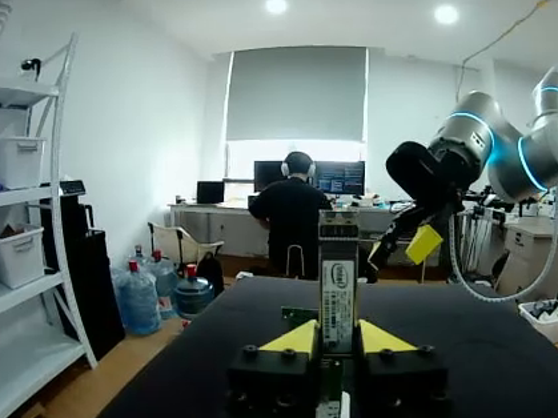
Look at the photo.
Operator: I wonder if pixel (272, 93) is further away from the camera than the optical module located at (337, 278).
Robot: Yes.
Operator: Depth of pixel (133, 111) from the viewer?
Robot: About 213.7 cm.
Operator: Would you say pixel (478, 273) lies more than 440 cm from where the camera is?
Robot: No.
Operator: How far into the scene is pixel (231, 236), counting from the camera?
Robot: About 341.8 cm.
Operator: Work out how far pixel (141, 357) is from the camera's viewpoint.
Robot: About 136.2 cm.
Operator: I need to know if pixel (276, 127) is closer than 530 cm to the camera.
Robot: Yes.
